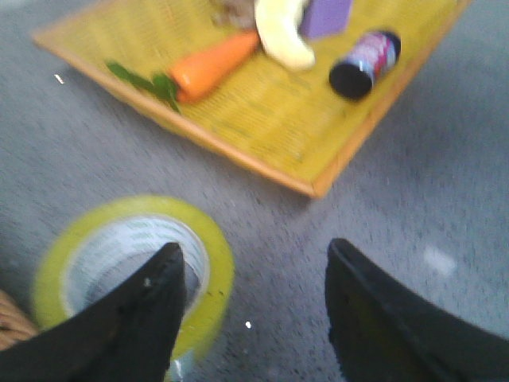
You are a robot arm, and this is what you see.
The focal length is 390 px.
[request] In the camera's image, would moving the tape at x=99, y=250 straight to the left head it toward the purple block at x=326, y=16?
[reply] no
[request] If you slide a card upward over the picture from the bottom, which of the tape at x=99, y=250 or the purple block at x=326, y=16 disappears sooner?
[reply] the tape
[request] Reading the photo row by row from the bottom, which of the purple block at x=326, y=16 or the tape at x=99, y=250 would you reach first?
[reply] the tape
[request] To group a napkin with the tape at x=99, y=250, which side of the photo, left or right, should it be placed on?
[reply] left
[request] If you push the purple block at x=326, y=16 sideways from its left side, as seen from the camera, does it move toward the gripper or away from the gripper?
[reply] away from the gripper
